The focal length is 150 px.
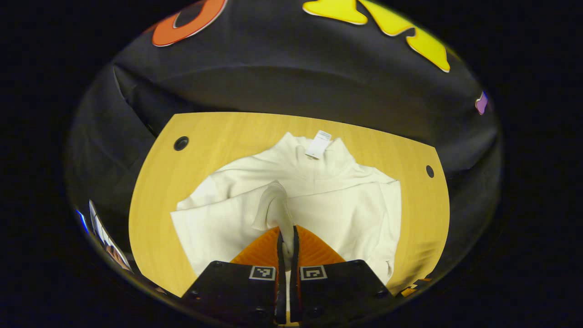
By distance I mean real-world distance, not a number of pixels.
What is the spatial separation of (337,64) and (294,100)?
14.5 cm

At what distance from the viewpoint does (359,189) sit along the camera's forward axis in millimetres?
279

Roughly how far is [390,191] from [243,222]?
342mm

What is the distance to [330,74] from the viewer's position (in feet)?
0.73

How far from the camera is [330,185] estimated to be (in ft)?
0.92

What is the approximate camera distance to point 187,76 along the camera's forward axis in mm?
228

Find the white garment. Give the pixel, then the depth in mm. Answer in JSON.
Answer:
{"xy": [346, 209], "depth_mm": 256}

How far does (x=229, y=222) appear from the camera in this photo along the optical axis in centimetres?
22.4

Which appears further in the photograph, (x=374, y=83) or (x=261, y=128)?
(x=261, y=128)

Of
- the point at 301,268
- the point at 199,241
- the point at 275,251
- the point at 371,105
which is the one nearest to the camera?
the point at 301,268

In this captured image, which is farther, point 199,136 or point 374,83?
point 199,136

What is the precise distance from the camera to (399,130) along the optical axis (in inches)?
13.76

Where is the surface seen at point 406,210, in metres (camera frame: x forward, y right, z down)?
(0.280, 0.307, 0.129)

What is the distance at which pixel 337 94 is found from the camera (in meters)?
0.27

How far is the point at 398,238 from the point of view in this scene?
0.766ft

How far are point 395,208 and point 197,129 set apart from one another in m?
0.58

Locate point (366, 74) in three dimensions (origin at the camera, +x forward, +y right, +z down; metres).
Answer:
(0.200, 0.149, -0.208)

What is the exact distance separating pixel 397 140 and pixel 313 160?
1.113 feet
